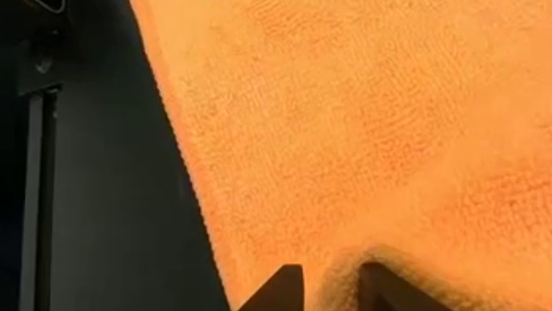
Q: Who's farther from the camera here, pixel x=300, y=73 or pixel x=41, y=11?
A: pixel x=41, y=11
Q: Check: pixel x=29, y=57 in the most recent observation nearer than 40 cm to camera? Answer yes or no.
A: yes
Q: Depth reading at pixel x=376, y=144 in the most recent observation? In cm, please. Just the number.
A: 12.1
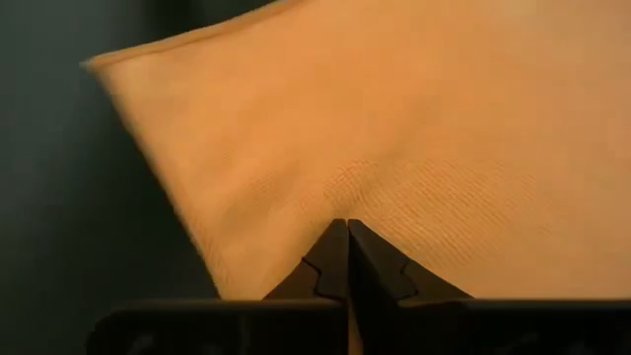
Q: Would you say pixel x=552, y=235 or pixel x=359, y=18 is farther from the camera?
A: pixel x=359, y=18
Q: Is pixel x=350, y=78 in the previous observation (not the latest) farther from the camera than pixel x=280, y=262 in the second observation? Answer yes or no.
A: yes
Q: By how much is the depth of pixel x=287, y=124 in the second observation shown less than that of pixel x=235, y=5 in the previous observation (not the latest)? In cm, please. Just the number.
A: 2.1
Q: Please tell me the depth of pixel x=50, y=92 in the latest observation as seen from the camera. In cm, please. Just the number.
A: 15.5
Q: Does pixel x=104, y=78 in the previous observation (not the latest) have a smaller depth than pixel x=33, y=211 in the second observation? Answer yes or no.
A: no
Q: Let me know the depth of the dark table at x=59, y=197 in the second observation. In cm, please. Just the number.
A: 12.5
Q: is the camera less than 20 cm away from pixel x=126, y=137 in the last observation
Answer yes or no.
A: yes
